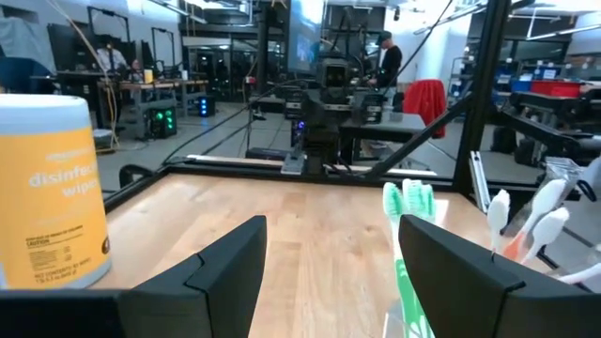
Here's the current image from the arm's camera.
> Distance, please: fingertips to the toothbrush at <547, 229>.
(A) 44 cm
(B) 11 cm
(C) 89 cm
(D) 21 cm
D
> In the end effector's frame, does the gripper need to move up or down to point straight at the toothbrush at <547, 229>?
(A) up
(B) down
B
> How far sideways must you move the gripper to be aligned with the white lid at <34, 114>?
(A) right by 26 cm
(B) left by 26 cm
B
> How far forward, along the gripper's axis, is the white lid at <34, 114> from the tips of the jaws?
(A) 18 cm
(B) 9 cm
A
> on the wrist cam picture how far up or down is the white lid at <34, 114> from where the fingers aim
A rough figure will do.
Up by 1 cm
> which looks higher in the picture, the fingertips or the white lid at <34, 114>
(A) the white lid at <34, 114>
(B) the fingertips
A
